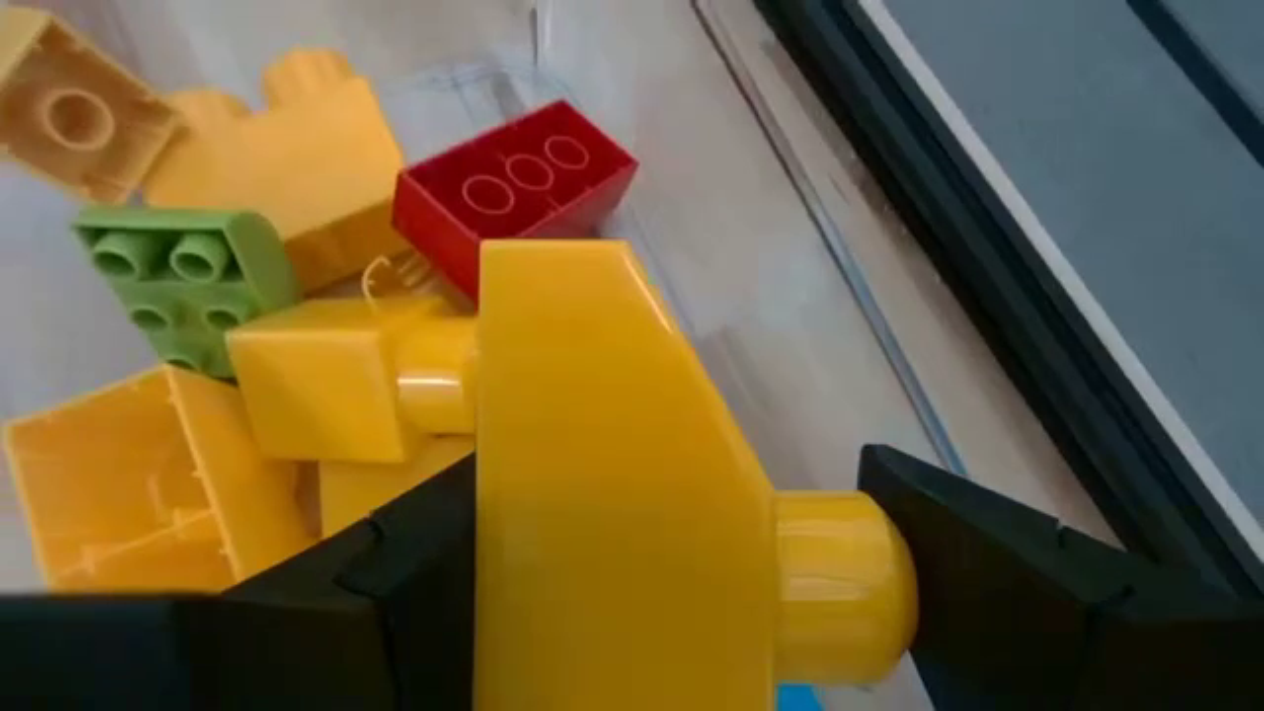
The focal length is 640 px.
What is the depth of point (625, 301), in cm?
8.5
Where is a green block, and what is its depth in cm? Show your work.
Position in the image: (184, 279)
Endpoints: (126, 314), (265, 220)
Size in pixels = √((265 - 126)² + (314 - 220)²) = 168 px
Actual size ≈ 3.8 cm
Distance from the camera = focal length · actual size / size in pixels = 640 · 3.8 / 168 = 14.5 cm
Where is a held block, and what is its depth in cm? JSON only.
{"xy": [595, 496], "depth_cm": 7.8}
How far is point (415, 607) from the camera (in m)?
0.066
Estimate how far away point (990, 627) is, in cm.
7.2
